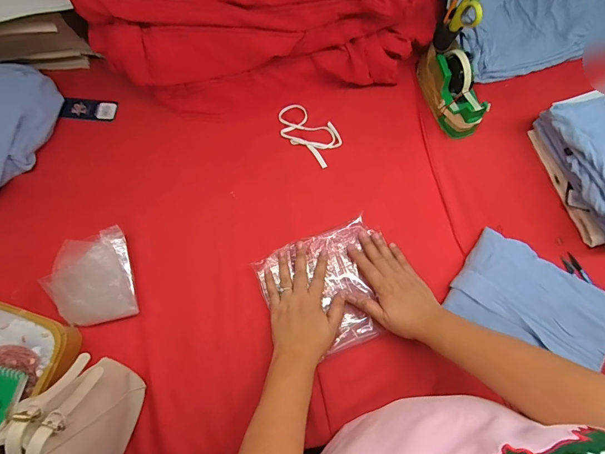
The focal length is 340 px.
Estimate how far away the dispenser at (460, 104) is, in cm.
64.6
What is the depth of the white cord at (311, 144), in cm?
66.2
